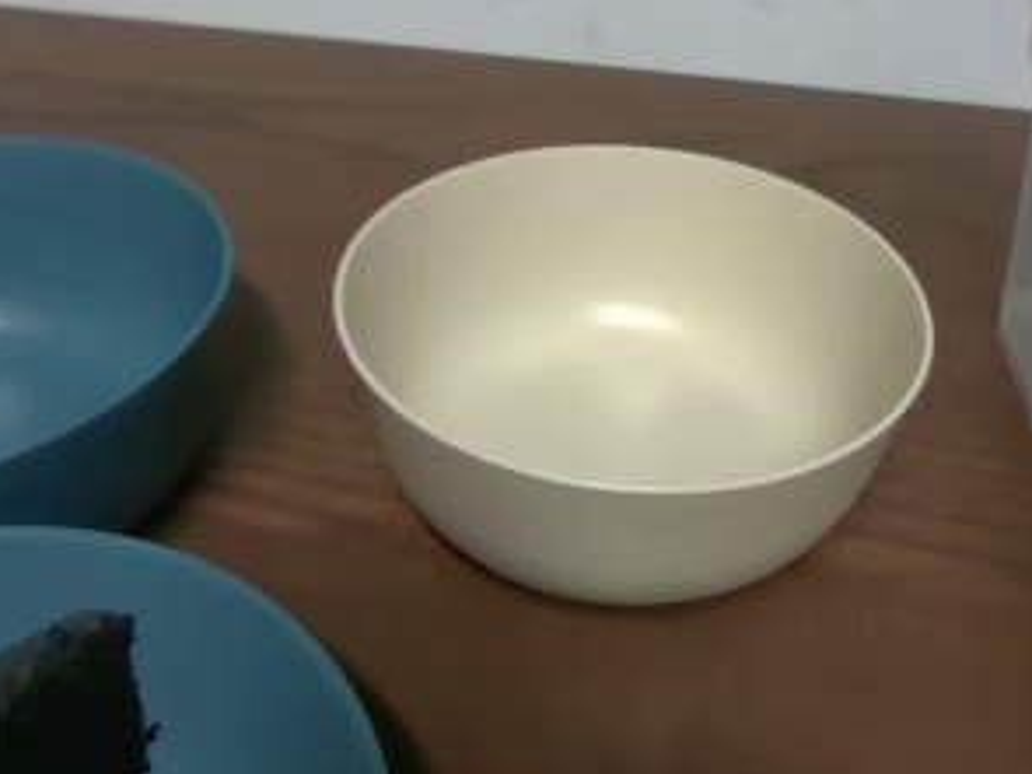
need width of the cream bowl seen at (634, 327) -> 15.5 cm
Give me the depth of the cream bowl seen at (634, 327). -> 40.0 cm
